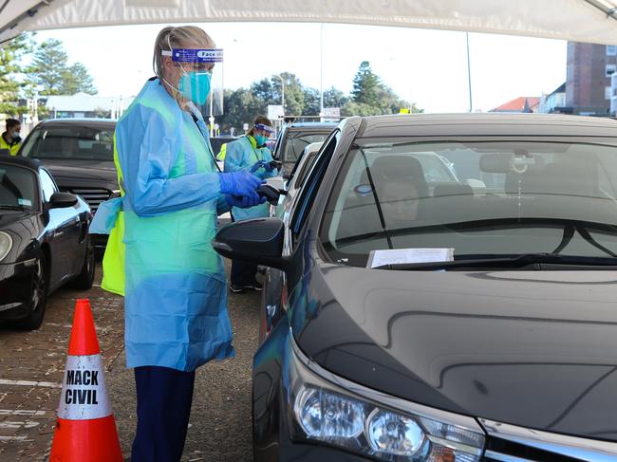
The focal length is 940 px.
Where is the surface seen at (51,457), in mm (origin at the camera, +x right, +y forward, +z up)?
(-1097, 4023, -969)

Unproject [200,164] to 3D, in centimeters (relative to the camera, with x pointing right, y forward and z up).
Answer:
(-43, 378, 27)

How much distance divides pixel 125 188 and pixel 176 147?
251 mm

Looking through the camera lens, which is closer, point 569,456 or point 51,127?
point 569,456

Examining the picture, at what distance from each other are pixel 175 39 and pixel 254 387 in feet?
4.84

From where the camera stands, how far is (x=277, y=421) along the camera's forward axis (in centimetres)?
251

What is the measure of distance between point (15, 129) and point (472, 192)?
1350cm

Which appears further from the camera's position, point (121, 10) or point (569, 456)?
point (121, 10)

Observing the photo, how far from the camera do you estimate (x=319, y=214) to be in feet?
11.3

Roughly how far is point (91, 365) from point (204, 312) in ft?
2.18

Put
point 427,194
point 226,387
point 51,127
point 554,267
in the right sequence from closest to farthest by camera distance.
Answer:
point 554,267
point 427,194
point 226,387
point 51,127

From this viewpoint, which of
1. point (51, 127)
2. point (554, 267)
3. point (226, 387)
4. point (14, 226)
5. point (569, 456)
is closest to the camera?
point (569, 456)

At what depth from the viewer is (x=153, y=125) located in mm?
3582

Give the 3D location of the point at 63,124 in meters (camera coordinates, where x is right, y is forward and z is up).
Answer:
(-3.67, 14.10, 1.59)

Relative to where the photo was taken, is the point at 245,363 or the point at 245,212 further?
the point at 245,212

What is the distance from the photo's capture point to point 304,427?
2.35m

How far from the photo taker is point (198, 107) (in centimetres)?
398

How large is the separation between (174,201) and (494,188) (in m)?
1.23

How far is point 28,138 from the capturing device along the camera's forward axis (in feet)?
45.5

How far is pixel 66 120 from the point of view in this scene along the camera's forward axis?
14.3 m

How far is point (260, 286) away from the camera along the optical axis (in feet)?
33.8

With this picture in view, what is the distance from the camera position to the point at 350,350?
2426 millimetres

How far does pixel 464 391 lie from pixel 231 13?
9.73 metres
